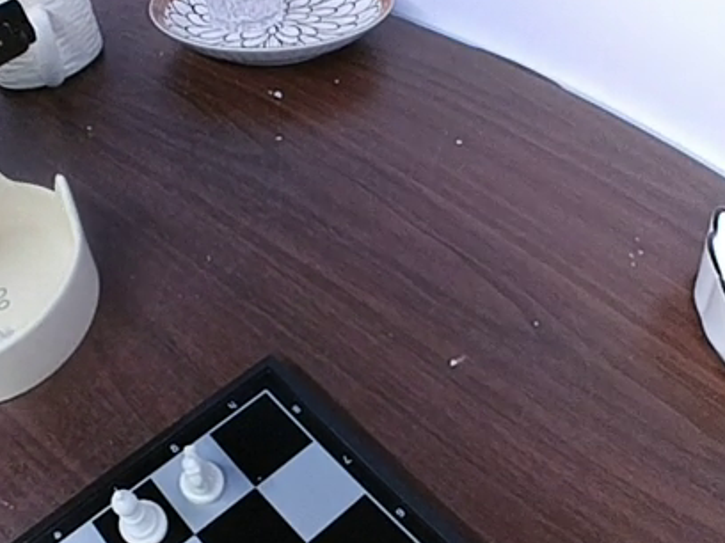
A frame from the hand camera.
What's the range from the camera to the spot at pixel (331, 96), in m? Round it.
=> 0.44 m
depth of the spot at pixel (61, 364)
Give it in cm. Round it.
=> 28 cm
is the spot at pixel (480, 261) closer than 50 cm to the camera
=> yes
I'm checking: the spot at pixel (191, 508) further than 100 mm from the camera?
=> yes
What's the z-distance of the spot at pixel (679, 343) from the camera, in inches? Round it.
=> 12 in
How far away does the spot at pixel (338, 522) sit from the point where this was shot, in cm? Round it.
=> 22 cm
